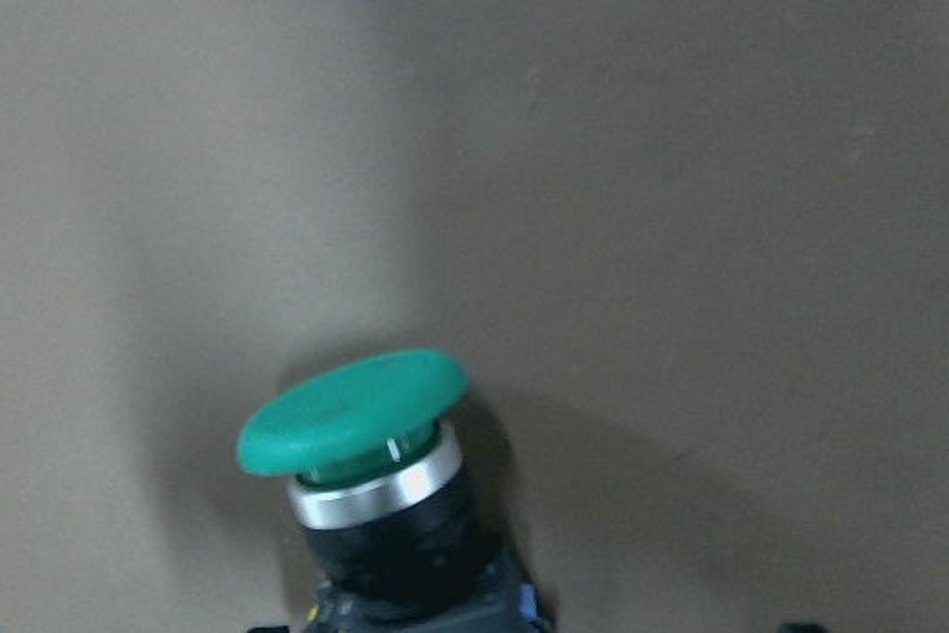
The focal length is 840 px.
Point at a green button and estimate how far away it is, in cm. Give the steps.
Location: (353, 424)
Edge pixels: (238, 458), (466, 388)
Apparent size = sqrt((466 - 238)^2 + (458 - 388)^2) = 239 px
True size: about 3.7 cm
Depth = focal length * true size / apparent size = 840 * 3.7 / 239 = 13.0 cm
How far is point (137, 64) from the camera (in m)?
0.149
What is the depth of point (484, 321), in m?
0.155
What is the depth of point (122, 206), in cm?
15.3
